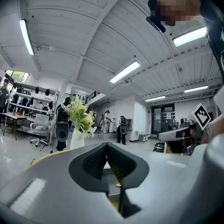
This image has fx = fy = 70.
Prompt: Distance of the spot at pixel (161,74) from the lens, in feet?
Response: about 7.0 feet

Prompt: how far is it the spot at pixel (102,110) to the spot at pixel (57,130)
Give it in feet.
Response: about 14.6 feet

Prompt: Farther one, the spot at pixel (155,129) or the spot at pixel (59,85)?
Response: the spot at pixel (155,129)

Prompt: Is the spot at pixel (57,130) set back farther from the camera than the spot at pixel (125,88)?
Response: no

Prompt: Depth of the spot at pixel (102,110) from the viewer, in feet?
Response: about 18.3 feet

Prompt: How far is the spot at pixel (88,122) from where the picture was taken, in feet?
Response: about 1.0 feet

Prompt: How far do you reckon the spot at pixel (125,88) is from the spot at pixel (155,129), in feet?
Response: about 13.2 feet

